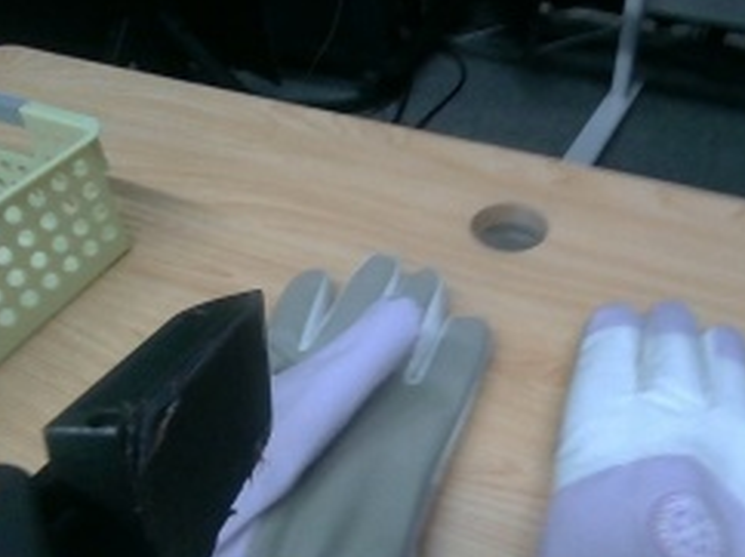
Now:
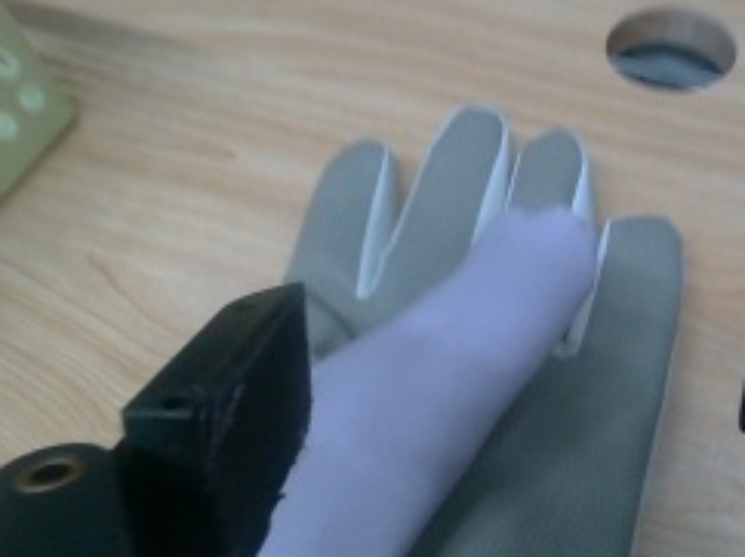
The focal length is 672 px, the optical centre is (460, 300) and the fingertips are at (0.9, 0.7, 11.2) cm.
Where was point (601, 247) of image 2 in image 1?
[442, 329]
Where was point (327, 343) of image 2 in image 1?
[278, 375]
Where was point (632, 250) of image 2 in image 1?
[461, 333]
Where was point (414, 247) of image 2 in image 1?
[335, 325]
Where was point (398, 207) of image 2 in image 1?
[329, 306]
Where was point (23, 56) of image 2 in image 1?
[110, 209]
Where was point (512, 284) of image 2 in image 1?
[375, 332]
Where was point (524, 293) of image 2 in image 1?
[380, 336]
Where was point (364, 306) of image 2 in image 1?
[302, 355]
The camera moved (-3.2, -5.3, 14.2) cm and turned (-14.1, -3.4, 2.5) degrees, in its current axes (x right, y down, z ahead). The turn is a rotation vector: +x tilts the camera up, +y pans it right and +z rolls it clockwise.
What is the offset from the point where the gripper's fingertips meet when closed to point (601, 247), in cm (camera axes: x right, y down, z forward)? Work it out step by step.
In image 1: (442, 329)
Lens distortion: small
With the camera's turn undone = (442, 329) rotated by (14.1, 3.4, -2.5) degrees = (480, 162)
Parallax in x = 480 − 601 = -121 px
Pixels from centre = 480 − 460 = 20 px
Depth = (focal length × move right − pixels from centre × move ahead) / parallax = (672 × (-3.2) − 20 × 14.2) / (-121) = (-2150.4 − 284) / (-121) = -2434.4 / (-121) = 20.1 cm
Right of the camera = (x − centre x) × depth / focal length = (601 − 460) × 20.1 / 672 = 4.2 cm
Down from the camera = (y − centre y) × depth / focal length = (247 − 300) × 20.1 / 672 = -1.6 cm
Offset = (right, down, depth) − fingertips = (4.2, -1.6, 20.1) − (0.9, 0.7, 11.2) = (3.3, -2.3, 8.9) cm
If I closed now, would that point be between the fingertips? no
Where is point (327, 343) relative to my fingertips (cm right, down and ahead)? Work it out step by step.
In image 1: (278, 375)
Lens distortion: small
With the camera's turn undone = (278, 375) rotated by (14.1, 3.4, -2.5) degrees = (320, 216)
Parallax in y = 216 − 343 = -127 px
Pixels from centre = 216 − 300 = -84 px
Depth = (focal length × move down − pixels from centre × move ahead) / parallax = (672 × (-5.3) − (-84) × 14.2) / (-127) = (-3561.6 − (-1192.8)) / (-127) = -2368.8 / (-127) = 18.7 cm
Right of the camera = (x − centre x) × depth / focal length = (327 − 460) × 18.7 / 672 = -3.7 cm
Down from the camera = (y − centre y) × depth / focal length = (343 − 300) × 18.7 / 672 = 1.2 cm
Offset = (right, down, depth) − fingertips = (-3.7, 1.2, 18.7) − (0.9, 0.7, 11.2) = (-4.6, 0.5, 7.5) cm
If I closed now, would that point be between the fingertips? no
